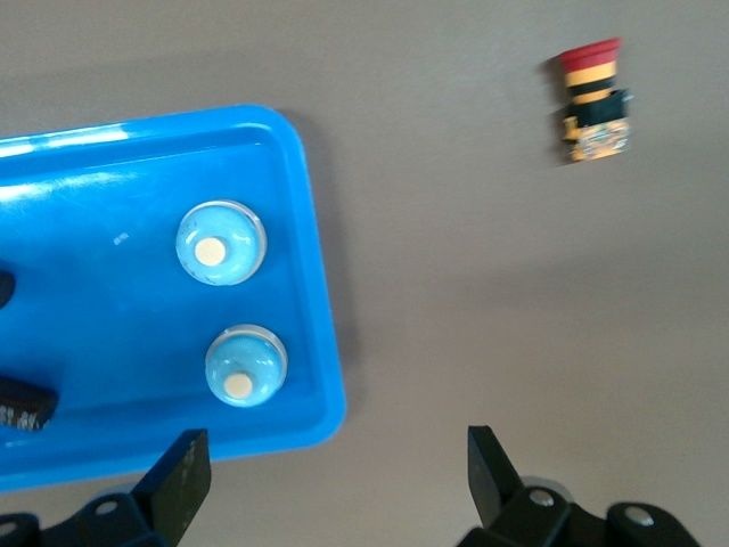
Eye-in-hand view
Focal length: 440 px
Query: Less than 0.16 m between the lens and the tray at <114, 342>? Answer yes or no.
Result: No
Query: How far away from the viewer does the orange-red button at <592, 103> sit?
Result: 0.304 m
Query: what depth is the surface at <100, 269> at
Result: 0.339 m
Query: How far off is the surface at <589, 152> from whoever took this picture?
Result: 0.313 m
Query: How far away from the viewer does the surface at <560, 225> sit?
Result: 0.352 m
